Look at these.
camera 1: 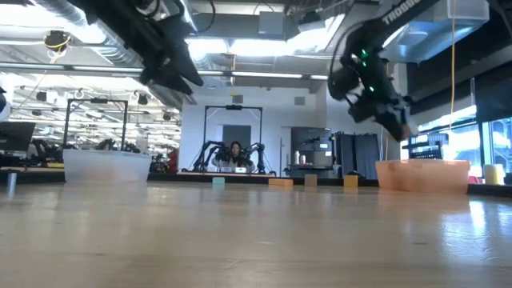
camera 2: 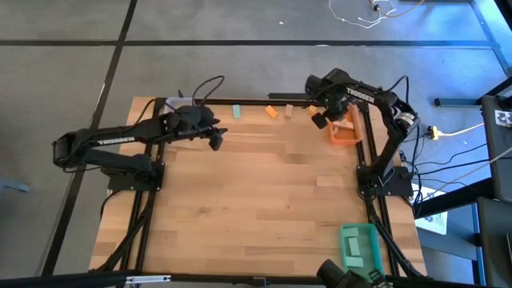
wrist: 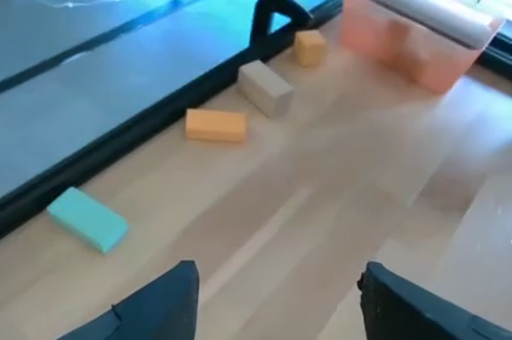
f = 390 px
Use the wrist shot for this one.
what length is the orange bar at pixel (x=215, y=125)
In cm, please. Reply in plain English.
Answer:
Approximately 6.4 cm.
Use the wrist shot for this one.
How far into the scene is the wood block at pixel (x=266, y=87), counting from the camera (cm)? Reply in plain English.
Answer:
Depth: 42.5 cm.
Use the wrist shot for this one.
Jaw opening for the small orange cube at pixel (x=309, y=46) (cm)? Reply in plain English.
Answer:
Around 4.1 cm across.
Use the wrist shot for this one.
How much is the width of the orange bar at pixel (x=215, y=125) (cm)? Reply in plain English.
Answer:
Somewhere near 3.3 cm.
